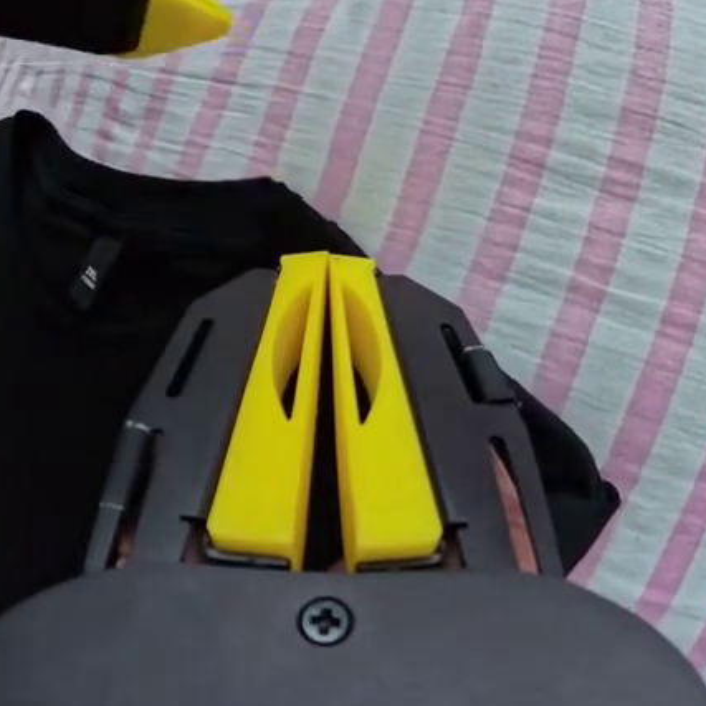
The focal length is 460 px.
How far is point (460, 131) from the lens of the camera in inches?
6.22

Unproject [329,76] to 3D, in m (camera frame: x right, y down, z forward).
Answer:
(-0.009, -0.115, 0.171)

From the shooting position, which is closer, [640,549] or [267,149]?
[640,549]

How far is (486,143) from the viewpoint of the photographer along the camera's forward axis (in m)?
0.155

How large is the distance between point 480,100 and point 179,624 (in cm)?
17.8

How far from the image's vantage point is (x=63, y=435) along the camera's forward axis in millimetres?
225

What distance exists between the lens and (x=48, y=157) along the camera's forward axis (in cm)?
21.6

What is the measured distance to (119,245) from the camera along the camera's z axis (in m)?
0.200

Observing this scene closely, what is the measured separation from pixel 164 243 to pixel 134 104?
87mm

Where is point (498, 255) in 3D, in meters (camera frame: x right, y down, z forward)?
(0.053, -0.034, 0.160)

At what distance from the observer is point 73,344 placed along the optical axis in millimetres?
218

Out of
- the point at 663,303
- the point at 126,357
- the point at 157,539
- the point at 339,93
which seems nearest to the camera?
the point at 157,539

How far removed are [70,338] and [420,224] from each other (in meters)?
0.187

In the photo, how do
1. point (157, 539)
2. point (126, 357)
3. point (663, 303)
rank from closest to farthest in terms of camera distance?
point (157, 539)
point (663, 303)
point (126, 357)

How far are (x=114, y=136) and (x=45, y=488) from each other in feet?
0.669

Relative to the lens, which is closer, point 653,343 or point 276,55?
point 653,343

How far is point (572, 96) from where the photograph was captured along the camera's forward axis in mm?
143

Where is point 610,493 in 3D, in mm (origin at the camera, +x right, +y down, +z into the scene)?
(89, 51, 146)

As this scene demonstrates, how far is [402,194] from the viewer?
6.61 inches

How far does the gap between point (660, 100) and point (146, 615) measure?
20.2cm

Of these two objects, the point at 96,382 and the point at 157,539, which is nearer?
the point at 157,539

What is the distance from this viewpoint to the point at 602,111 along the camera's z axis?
140 millimetres
